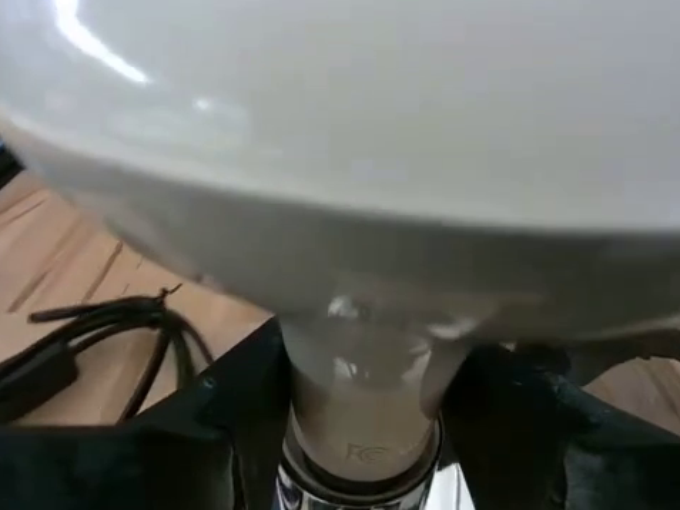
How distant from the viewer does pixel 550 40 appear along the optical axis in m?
0.046

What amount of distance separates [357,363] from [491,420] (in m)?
0.024

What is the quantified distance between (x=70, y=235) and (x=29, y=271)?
0.041 metres

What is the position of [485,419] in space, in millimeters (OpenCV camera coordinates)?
(24, 27, 77)

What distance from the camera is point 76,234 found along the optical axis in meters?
0.316

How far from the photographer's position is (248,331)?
0.247 meters

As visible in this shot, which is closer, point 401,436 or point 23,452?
point 23,452

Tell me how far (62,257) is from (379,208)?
1.030ft

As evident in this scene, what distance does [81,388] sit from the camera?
21.8cm

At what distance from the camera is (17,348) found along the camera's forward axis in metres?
0.234

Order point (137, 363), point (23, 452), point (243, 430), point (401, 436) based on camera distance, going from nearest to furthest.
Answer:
point (23, 452)
point (243, 430)
point (401, 436)
point (137, 363)

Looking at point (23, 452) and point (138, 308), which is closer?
point (23, 452)

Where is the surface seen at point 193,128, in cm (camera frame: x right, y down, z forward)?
(-1.5, -1.3, 4.6)

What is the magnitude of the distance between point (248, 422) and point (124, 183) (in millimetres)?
37

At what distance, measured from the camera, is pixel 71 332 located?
9.22 inches

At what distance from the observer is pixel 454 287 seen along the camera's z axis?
1.98 inches

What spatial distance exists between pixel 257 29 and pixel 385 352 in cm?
4.6

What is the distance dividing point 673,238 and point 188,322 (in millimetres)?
238

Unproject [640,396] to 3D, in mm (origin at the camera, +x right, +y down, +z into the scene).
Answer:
(137, 65, 218)

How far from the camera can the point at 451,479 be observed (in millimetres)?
182

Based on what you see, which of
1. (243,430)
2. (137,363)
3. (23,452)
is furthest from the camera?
(137,363)

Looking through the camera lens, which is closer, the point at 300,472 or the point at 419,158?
the point at 419,158

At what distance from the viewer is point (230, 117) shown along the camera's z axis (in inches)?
1.82
